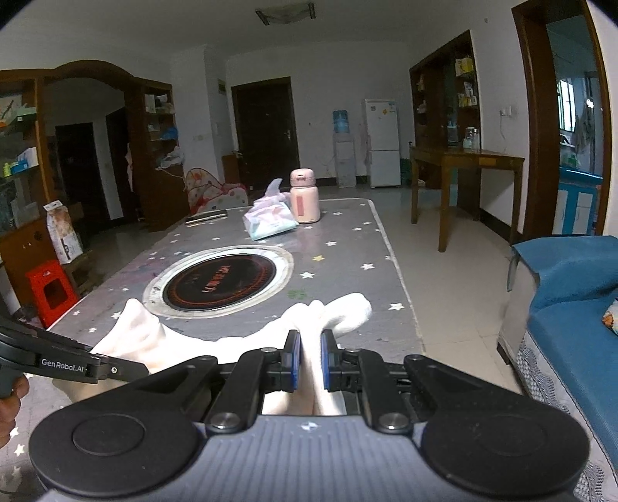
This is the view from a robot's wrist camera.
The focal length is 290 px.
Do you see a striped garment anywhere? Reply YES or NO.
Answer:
NO
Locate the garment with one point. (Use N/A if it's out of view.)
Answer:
[332, 313]
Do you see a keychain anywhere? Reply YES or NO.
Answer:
NO
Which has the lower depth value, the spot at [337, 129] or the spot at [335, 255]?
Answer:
The spot at [335, 255] is nearer.
